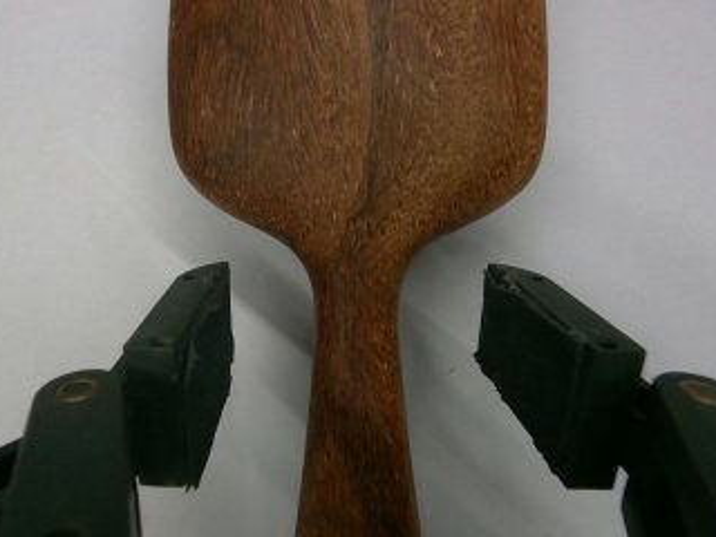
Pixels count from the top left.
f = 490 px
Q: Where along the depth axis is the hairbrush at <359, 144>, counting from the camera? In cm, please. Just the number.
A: 9.4
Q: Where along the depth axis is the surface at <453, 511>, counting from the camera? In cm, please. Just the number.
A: 11.4
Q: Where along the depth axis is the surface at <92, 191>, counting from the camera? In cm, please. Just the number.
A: 12.9
